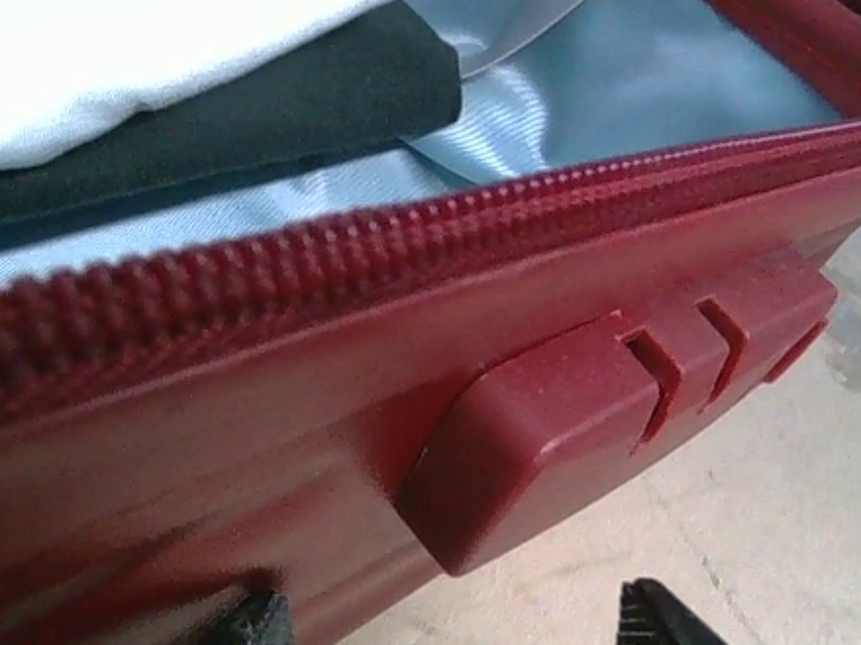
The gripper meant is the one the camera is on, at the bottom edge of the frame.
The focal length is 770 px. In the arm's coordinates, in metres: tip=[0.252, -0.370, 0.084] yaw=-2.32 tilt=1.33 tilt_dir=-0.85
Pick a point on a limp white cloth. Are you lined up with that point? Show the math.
Limp white cloth: pixel (0, 24)
Spot straight below the gripper: (455, 625)
Offset right in the image ~ -0.082 m
Offset up in the image ~ 0.069 m
Image right, in the arm's axes = (cos(yaw), sin(yaw)) = (cos(-2.32), sin(-2.32)) = (-0.681, -0.732)
Image up, in the arm's axes = (-sin(yaw), cos(yaw)) = (0.732, -0.681)
Move = offset right * image right + offset up * image up = -0.082 * (-0.681, -0.732) + 0.069 * (0.732, -0.681) = (0.106, 0.013) m
Target = tip + move = (0.252, -0.370) + (0.106, 0.013) = (0.358, -0.357) m
Distance to move = sqrt(0.106**2 + 0.013**2) = 0.107 m
Lined up (within 0.02 m)? 0.107 >= 0.02, so no
